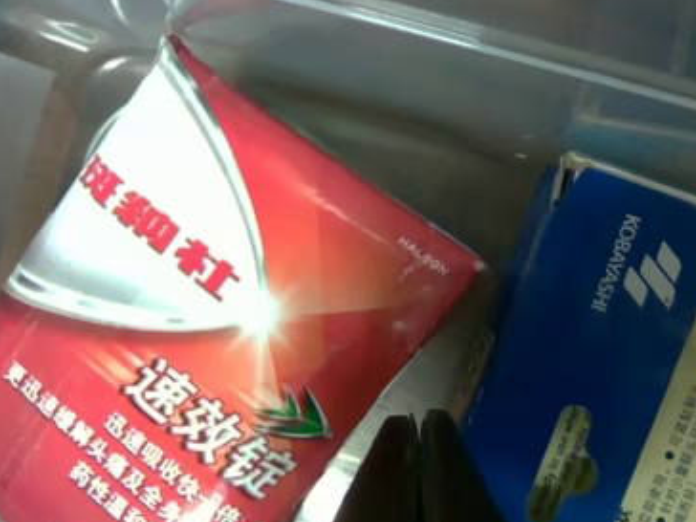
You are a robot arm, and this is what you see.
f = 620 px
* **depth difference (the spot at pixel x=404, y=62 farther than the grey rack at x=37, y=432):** No grey rack in this image.
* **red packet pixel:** x=195, y=333
